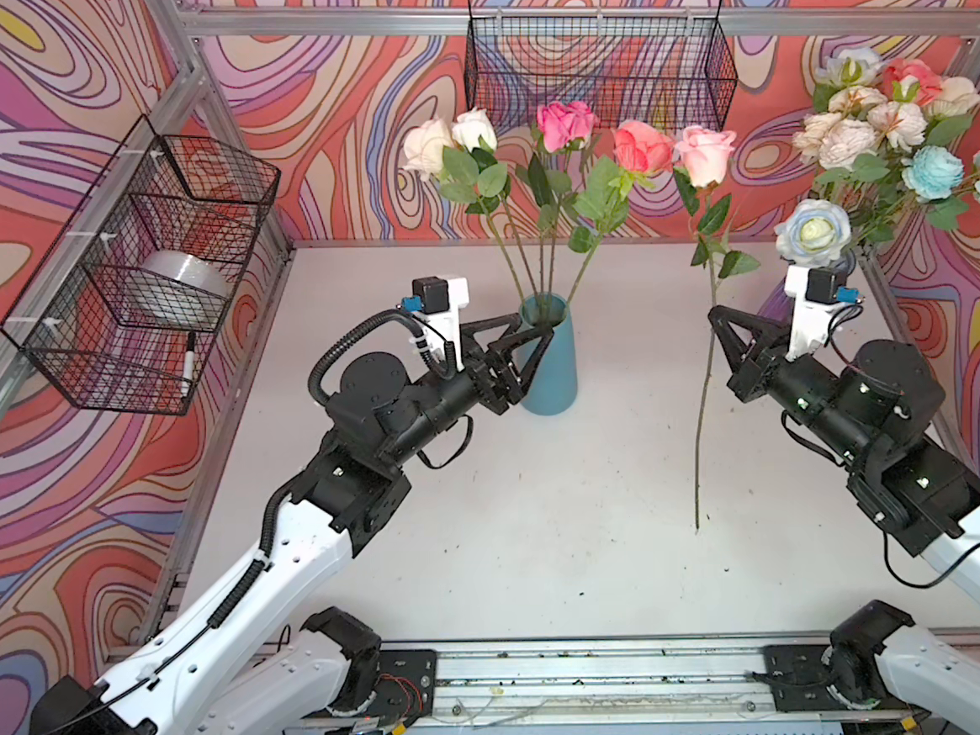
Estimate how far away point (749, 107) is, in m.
1.05
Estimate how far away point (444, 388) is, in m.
0.60
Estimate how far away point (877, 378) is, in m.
0.50
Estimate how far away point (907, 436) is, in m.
0.52
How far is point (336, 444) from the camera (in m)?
0.58
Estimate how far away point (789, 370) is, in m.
0.60
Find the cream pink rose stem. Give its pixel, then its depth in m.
(944, 109), 0.833 m
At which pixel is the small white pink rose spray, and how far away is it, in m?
(457, 153), 0.752 m
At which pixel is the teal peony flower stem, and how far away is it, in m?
(934, 174), 0.796 m
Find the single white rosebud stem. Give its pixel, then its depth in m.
(479, 173), 0.761 m
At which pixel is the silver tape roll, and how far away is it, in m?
(198, 291), 0.716 m
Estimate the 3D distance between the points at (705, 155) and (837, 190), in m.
0.38
